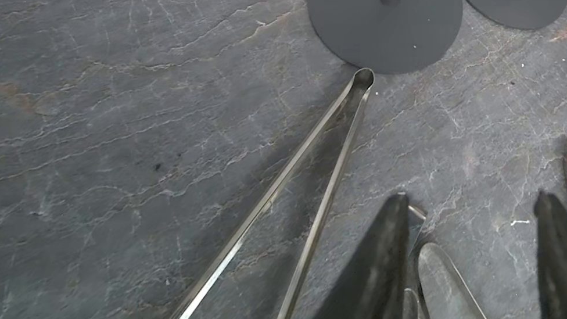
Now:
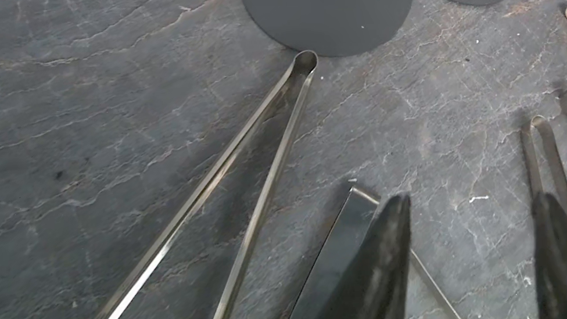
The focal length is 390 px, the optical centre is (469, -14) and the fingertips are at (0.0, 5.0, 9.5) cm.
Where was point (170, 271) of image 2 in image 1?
[243, 262]
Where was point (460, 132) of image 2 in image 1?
[504, 155]
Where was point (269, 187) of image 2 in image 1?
[329, 194]
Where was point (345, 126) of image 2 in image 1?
[396, 141]
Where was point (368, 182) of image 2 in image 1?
[416, 196]
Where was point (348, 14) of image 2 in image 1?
[402, 34]
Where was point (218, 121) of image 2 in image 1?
[286, 128]
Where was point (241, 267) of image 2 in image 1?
[304, 266]
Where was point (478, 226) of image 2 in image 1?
[519, 249]
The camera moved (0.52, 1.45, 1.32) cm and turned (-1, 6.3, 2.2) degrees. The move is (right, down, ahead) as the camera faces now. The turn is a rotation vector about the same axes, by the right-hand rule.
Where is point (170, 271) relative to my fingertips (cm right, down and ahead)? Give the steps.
Match in image 1: (243, 262)
Lens distortion: small
Corrected for the turn = (243, 262) rotated by (1, -6.3, -2.2) degrees = (197, 281)
Disparity in x = 197 − 170 = 27 px
Pixels from centre = 197 − 469 = -272 px
Depth = (focal length × move right − pixels from centre × move ahead) / disparity = (390 × 0.52 − (-272) × 1.32) / 27 = (202.8 − (-359.04)) / 27 = 561.84 / 27 = 20.8 cm
Right of the camera ≈ -16.0 cm
Down from the camera ≈ 14.3 cm
From the fingertips = (right, down, depth) − fingertips = (-16.0, 14.3, 20.8) − (0.0, 5.0, 9.5) = (-16.0, 9.3, 11.3) cm
Between the fingers? no
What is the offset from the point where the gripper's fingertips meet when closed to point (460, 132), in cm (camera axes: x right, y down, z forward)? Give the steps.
Match in image 1: (504, 155)
Lens distortion: small, but non-square pixels can throw off triangulation
Estimated depth ≈ 30.8 cm
Right of the camera ≈ -0.6 cm
Down from the camera ≈ 10.8 cm
From the fingertips = (right, down, depth) − fingertips = (-0.6, 10.8, 30.8) − (0.0, 5.0, 9.5) = (-0.6, 5.8, 21.3) cm
Between the fingers? no
